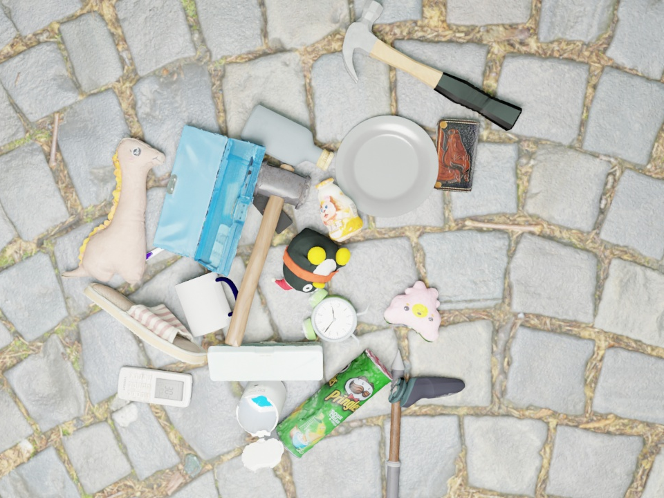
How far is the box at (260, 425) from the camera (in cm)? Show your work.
Opposite edges: (261, 381), (261, 469)
Real size ≈ 15.1 cm
Apparent size = 469 - 381 = 88 px
Focal length ≈ 630 px
Depth = focal length * real size / apparent size = 630 * 15.1 / 88 = 108.1 cm
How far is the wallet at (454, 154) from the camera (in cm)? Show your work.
Opposite edges: (459, 119), (452, 191)
Real size ≈ 12.7 cm
Apparent size = sqrt((459 - 452)^2 + (191 - 119)^2) = 72 px
Depth = focal length * real size / apparent size = 630 * 12.7 / 72 = 111.1 cm
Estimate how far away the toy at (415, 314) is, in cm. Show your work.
Opposite edges: (384, 311), (438, 336)
Real size ≈ 10.4 cm
Apparent size = sqrt((438 - 384)^2 + (336 - 311)^2) = 60 px
Depth = focal length * real size / apparent size = 630 * 10.4 / 60 = 109.2 cm
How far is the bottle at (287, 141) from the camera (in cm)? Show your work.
Opposite edges: (246, 120), (330, 163)
Real size ≈ 16.6 cm
Apparent size = sqrt((330 - 246)^2 + (163 - 120)^2) = 94 px
Depth = focal length * real size / apparent size = 630 * 16.6 / 94 = 111.3 cm
